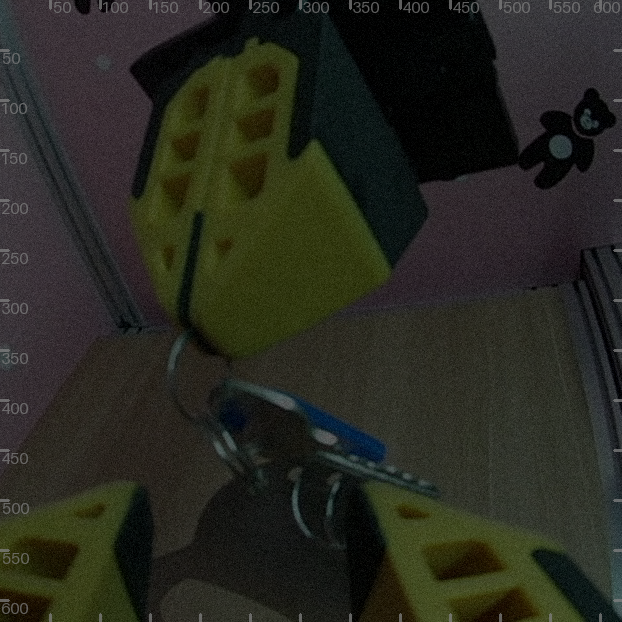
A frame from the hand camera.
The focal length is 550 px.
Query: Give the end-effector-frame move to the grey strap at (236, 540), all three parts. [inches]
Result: Left 1 inch / down 15 inches / forward 8 inches
